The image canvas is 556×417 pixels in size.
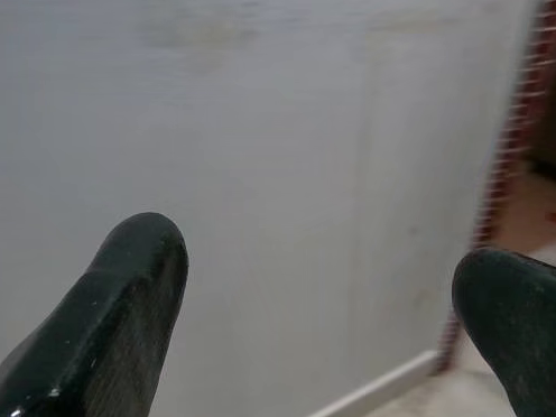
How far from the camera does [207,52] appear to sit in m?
0.469

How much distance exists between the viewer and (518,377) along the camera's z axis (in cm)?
7.9

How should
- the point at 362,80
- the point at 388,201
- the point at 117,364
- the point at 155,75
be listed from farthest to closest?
the point at 388,201 → the point at 362,80 → the point at 155,75 → the point at 117,364

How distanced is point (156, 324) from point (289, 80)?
480 millimetres

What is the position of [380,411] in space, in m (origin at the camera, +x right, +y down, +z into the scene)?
(0.225, 0.448, 0.971)

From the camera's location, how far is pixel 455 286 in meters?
0.105

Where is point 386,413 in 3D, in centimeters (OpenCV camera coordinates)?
(23.7, 45.0, 96.9)

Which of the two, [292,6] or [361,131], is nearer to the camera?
[292,6]

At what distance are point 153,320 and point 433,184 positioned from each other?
765 millimetres

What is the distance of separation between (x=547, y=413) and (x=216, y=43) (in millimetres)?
459

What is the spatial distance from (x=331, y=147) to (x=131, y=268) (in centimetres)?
54.8

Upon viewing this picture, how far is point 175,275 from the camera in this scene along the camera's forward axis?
9.4 cm

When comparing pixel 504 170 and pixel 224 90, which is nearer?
pixel 224 90

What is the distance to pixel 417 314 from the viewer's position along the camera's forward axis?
912mm

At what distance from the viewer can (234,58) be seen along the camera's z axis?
1.597 ft

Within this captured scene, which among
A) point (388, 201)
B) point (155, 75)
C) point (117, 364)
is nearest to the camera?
point (117, 364)

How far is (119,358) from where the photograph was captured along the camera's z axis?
65 mm

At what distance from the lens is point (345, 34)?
1.782ft

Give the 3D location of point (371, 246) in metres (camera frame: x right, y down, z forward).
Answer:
(0.157, 0.064, 0.759)

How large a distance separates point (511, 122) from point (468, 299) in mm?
807

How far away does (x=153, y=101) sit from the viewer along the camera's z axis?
0.462 metres

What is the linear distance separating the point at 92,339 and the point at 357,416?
997 millimetres

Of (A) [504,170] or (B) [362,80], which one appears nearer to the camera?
(B) [362,80]
